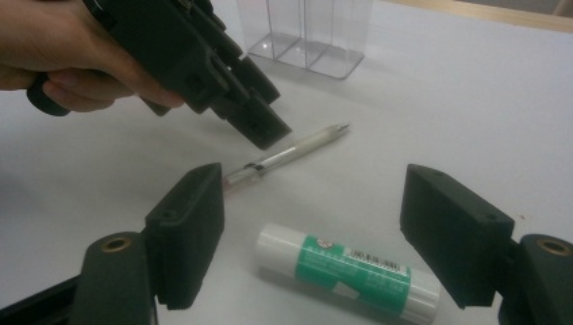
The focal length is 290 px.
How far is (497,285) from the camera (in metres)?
0.068

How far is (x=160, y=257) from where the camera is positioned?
66 millimetres

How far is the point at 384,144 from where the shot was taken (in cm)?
23.9

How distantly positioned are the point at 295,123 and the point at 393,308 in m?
0.165

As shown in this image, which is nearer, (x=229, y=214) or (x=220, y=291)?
(x=220, y=291)

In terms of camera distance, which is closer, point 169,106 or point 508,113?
point 169,106

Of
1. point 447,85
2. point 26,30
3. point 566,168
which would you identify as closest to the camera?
point 26,30

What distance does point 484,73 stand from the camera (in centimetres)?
29.2

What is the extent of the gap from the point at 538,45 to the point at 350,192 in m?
0.295

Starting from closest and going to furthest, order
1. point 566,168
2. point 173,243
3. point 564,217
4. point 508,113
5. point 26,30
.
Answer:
point 173,243, point 26,30, point 564,217, point 566,168, point 508,113

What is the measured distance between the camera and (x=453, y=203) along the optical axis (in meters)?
0.074

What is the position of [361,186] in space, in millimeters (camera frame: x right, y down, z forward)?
(55, 17, 214)

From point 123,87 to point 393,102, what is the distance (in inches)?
8.67

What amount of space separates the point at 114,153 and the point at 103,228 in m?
0.074

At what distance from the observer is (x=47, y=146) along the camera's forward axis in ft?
0.863

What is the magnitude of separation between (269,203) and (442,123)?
0.536ft

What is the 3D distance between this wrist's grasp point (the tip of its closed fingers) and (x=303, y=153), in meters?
0.124

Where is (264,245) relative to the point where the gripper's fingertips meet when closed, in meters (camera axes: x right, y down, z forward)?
(-0.021, 0.040, 0.051)

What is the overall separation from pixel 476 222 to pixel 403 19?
0.383 meters

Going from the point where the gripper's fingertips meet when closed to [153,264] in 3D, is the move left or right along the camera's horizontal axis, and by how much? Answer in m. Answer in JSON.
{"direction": "left", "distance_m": 0.039}

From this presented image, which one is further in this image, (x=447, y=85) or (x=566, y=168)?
(x=447, y=85)

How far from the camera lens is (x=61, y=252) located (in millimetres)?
195

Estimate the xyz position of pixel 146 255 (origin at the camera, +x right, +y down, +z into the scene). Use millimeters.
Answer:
(-29, 19, 61)

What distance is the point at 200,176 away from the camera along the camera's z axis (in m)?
0.087

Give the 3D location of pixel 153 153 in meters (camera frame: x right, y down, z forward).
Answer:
(-0.113, -0.007, 0.249)

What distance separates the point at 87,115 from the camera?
288 mm

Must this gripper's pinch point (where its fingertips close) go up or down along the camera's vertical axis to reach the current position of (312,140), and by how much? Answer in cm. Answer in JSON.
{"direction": "up", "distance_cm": 2.4}
